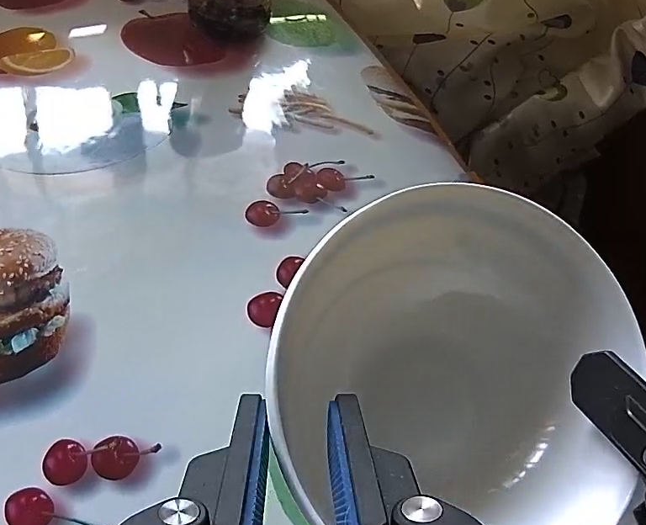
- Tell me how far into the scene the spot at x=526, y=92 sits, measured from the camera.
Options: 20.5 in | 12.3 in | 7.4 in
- 20.5 in
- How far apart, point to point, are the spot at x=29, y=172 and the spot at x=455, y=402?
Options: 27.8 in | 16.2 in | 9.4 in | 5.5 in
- 9.4 in
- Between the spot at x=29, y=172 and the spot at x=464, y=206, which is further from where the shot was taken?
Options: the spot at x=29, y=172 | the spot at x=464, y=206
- the spot at x=29, y=172
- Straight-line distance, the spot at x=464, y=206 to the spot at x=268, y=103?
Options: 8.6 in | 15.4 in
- 8.6 in
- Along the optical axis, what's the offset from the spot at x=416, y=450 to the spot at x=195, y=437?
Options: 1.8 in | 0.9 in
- 1.8 in
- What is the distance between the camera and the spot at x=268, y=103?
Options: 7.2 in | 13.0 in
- 13.0 in
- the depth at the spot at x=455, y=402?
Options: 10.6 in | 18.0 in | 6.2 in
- 6.2 in
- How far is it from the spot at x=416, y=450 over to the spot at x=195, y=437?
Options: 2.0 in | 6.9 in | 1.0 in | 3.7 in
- 3.7 in
